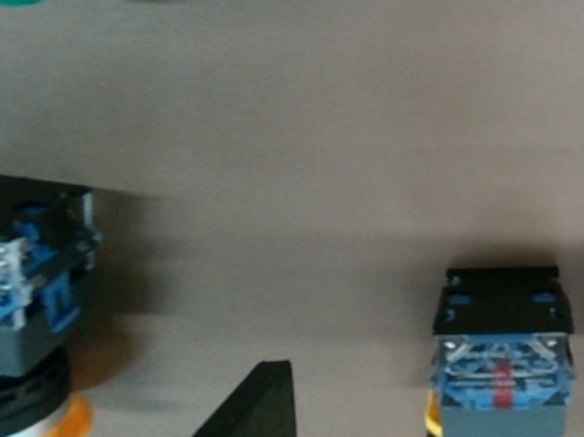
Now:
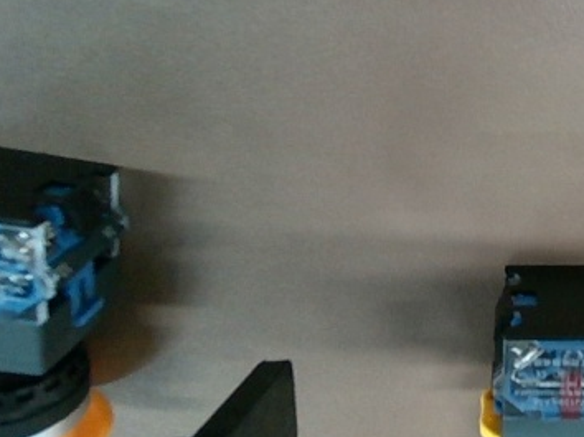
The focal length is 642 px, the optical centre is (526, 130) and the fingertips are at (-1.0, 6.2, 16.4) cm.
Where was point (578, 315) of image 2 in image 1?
[507, 312]
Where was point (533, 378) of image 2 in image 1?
[466, 370]
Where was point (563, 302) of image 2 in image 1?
[494, 300]
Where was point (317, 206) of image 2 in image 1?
[273, 218]
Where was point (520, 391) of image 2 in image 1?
[454, 382]
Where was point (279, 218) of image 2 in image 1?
[239, 230]
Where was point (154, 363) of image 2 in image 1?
[132, 368]
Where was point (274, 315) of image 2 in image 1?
[239, 320]
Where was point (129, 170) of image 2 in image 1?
[101, 190]
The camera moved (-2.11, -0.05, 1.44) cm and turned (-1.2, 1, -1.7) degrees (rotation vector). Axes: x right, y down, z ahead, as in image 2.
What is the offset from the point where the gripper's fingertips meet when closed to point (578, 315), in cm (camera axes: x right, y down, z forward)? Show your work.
Same point in image 1: (507, 312)
Lens distortion: small
Corrected for the turn = (507, 312) rotated by (1.2, -1, 1.7) degrees = (491, 297)
Disparity in x = 491 - 578 = -87 px
Pixels from centre = 491 - 526 = -35 px
Depth = (focal length * move right - pixels from centre * move ahead) / disparity = (642 * (-2.11) - (-35) * 1.44) / (-87) = (-1354.62 - (-50.4)) / (-87) = -1304.22 / (-87) = 15.0 cm
Right of the camera = (x - centre x) * depth / focal length = (578 - 526) * 15.0 / 642 = 1.2 cm
Down from the camera = (y - centre y) * depth / focal length = (315 - 130) * 15.0 / 642 = 4.3 cm
Offset = (right, down, depth) - fingertips = (1.2, 4.3, 15.0) - (-1.0, 6.2, 16.4) = (2.2, -1.9, -1.4) cm
Between the fingers? no
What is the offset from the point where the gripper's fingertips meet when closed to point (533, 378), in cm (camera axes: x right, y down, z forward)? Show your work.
Same point in image 1: (466, 370)
Lens distortion: small
Corrected for the turn = (466, 370) rotated by (1.2, -1, 1.7) degrees = (448, 353)
Disparity in x = 448 - 533 = -85 px
Pixels from centre = 448 - 526 = -78 px
Depth = (focal length * move right - pixels from centre * move ahead) / disparity = (642 * (-2.11) - (-78) * 1.44) / (-85) = (-1354.62 - (-112.32)) / (-85) = -1242.3 / (-85) = 14.6 cm
Right of the camera = (x - centre x) * depth / focal length = (533 - 526) * 14.6 / 642 = 0.2 cm
Down from the camera = (y - centre y) * depth / focal length = (378 - 130) * 14.6 / 642 = 5.6 cm
Offset = (right, down, depth) - fingertips = (0.2, 5.6, 14.6) - (-1.0, 6.2, 16.4) = (1.2, -0.6, -1.8) cm
Between the fingers? yes
